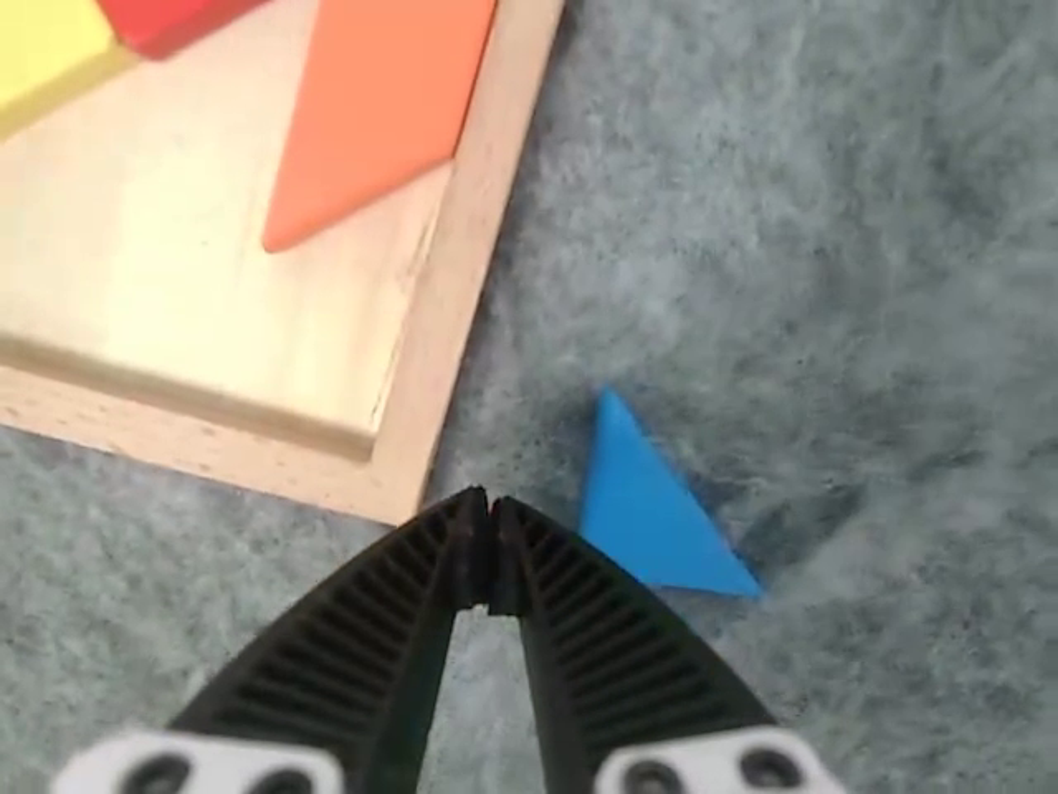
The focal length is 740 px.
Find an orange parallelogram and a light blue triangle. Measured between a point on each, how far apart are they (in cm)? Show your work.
Orange parallelogram: at (390, 66), depth ≈ 11.5 cm
Light blue triangle: at (640, 516), depth ≈ 13.1 cm
Difference in the image plane ≈ 8.3 cm
Depth difference = 13.1 − 11.5 = 1.6 cm
Distance = √(difference in the image plane² + depth difference²) = √(8.3² + 1.6²) = 8.5 cm
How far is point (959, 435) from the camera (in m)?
0.14
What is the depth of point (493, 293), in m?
0.13
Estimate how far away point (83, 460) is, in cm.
13.1
